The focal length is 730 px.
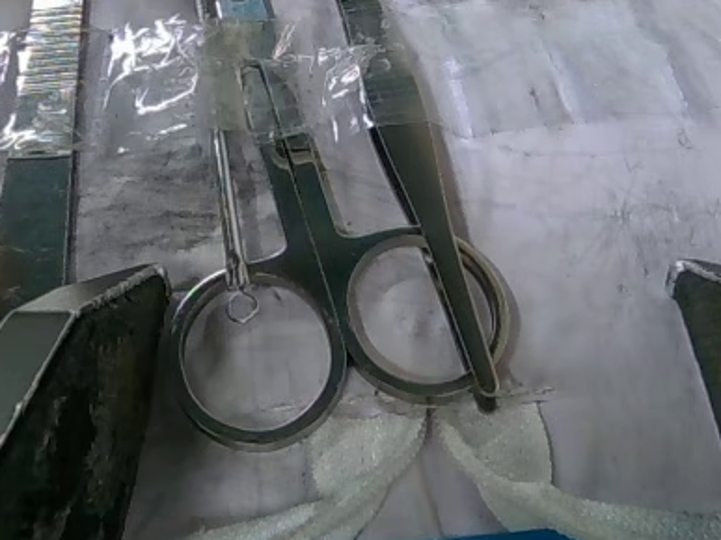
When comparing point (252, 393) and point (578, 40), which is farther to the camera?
point (578, 40)

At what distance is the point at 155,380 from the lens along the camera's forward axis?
0.306ft

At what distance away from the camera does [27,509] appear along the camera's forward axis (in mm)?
61

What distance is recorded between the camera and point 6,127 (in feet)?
0.370

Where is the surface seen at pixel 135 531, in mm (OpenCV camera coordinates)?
(-26, 30, 83)

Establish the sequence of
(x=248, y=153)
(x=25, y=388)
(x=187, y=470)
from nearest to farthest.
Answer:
(x=25, y=388) < (x=187, y=470) < (x=248, y=153)

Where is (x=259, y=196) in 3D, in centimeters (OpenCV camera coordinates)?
(-1.5, -1.1, 10.9)

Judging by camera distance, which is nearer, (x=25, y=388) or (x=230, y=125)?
(x=25, y=388)

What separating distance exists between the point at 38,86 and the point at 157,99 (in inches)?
0.79

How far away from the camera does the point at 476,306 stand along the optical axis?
10.1 cm

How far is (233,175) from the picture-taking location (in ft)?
0.363

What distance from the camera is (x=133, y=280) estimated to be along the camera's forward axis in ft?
0.307

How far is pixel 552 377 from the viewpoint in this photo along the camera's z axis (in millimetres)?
96

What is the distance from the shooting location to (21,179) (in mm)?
107

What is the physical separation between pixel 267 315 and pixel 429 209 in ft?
0.094

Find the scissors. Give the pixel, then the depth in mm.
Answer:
[312, 265], 103 mm

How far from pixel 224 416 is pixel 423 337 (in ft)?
0.092

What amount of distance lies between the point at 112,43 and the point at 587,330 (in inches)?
3.59
